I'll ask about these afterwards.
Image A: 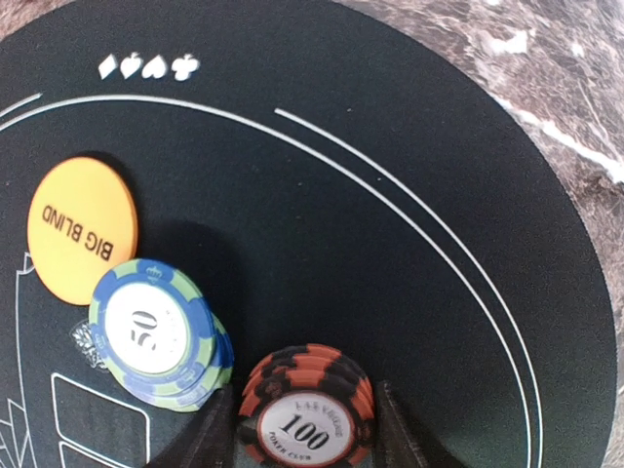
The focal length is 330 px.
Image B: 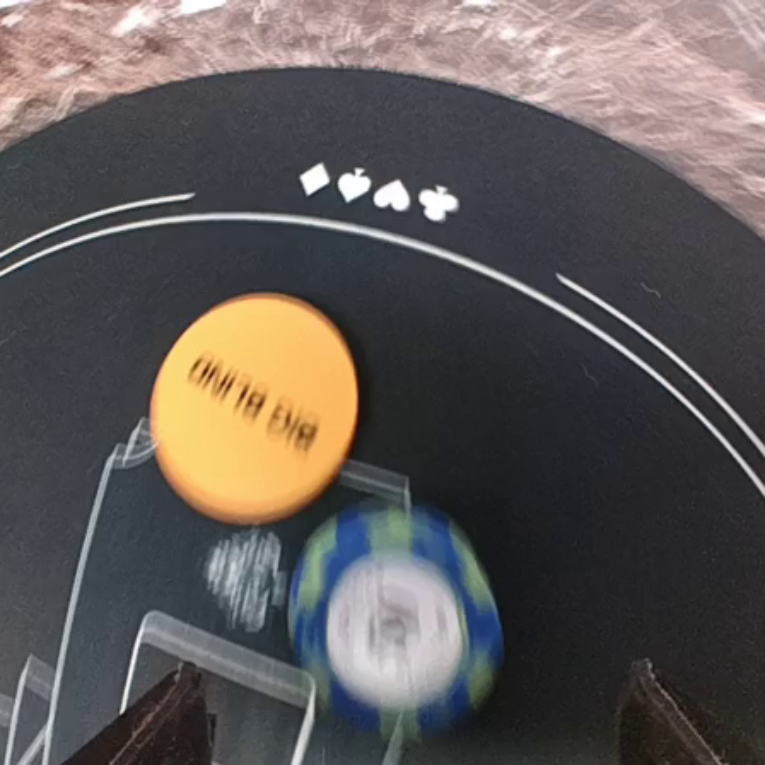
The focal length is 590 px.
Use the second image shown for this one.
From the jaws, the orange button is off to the left as seen in the photo.
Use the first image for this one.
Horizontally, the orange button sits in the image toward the left.
